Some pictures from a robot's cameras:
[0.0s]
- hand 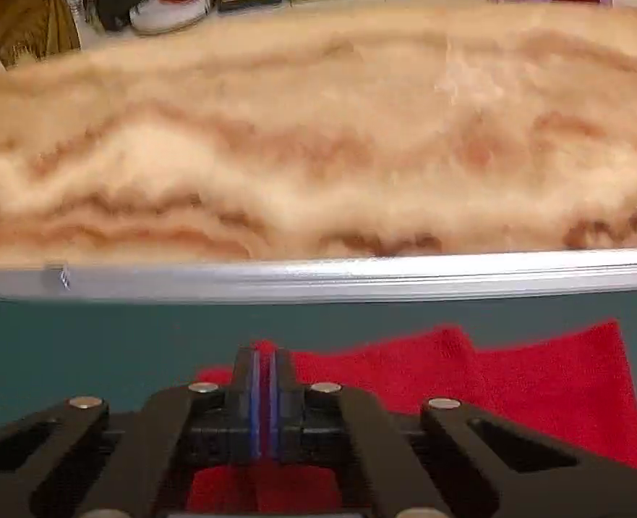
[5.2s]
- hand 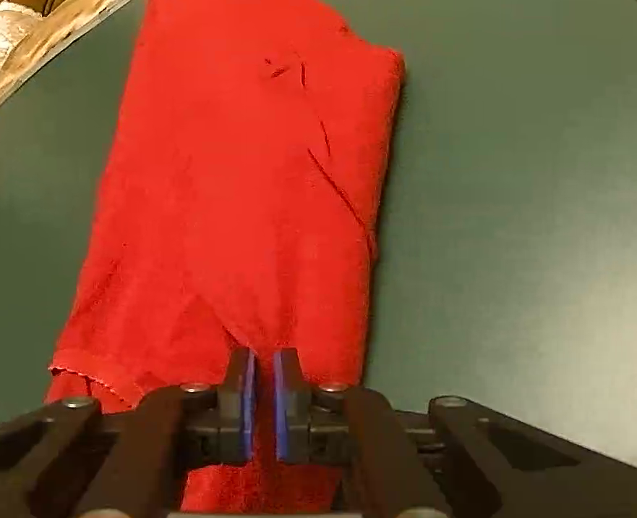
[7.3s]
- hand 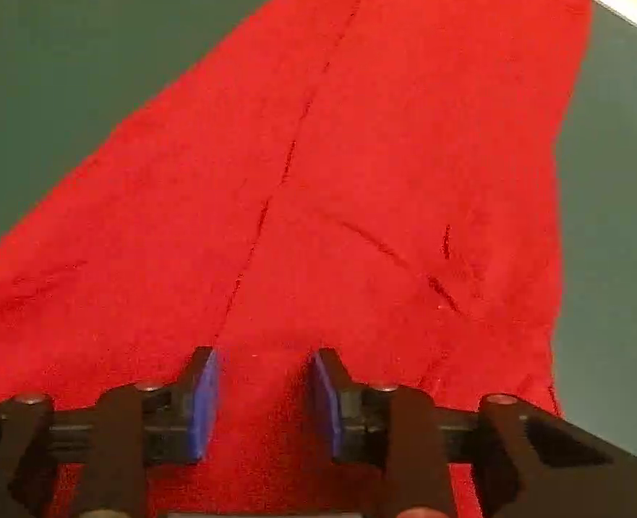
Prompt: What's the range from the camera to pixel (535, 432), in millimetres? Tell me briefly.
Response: Maybe 84 millimetres.

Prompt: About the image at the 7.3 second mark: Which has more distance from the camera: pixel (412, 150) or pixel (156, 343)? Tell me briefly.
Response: Looks like pixel (412, 150).

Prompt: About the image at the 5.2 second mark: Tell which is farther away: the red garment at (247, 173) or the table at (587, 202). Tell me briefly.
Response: The red garment is deeper.

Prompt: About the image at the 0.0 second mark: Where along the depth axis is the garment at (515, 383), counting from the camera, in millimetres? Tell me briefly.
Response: It's roughly 186 millimetres from the lens.

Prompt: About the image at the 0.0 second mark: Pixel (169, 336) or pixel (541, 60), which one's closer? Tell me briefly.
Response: pixel (169, 336)

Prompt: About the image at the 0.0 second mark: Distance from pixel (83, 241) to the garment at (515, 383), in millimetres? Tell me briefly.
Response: Around 240 millimetres, point to point.

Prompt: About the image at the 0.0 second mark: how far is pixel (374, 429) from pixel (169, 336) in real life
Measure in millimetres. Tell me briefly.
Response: The distance is about 165 millimetres.

